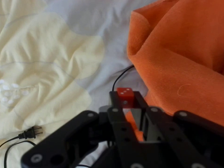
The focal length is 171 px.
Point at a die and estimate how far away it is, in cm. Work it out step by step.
Location: (125, 98)
Edges: (123, 87), (131, 108)
Apparent size = sqrt((131 - 123)^2 + (108 - 87)^2) = 22 px
True size: about 2.1 cm
Distance = focal length * true size / apparent size = 171 * 2.1 / 22 = 16.3 cm
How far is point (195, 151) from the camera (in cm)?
7.8
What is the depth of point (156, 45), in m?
0.276
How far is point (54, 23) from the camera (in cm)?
33.2
